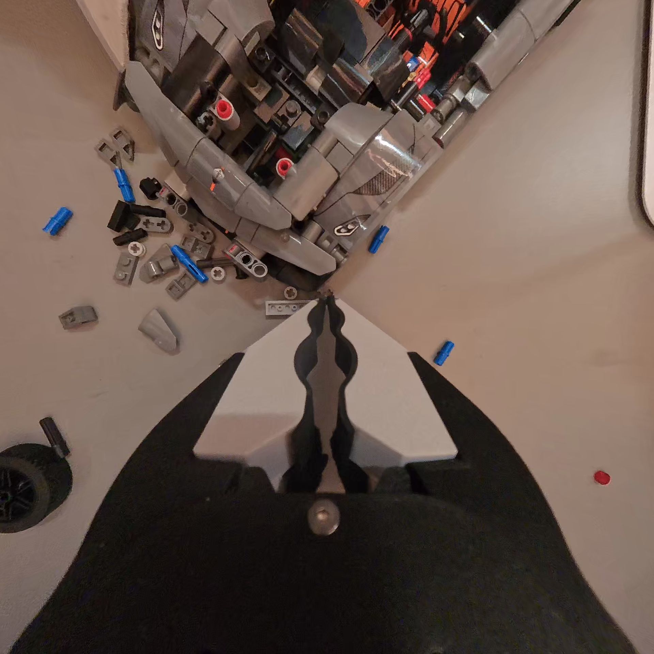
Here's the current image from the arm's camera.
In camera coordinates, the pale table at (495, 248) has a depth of 164 millimetres.
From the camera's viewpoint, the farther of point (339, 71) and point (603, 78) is point (603, 78).
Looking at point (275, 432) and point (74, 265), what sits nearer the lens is point (275, 432).
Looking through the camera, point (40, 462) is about 145 millimetres away.
